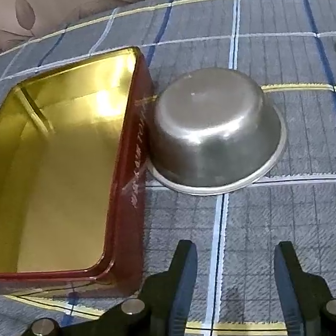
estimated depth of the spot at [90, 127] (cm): 32
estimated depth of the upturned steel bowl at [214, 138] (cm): 22
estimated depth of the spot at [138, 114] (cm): 26
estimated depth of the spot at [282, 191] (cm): 21
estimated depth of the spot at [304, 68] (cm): 29
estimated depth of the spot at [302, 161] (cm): 22
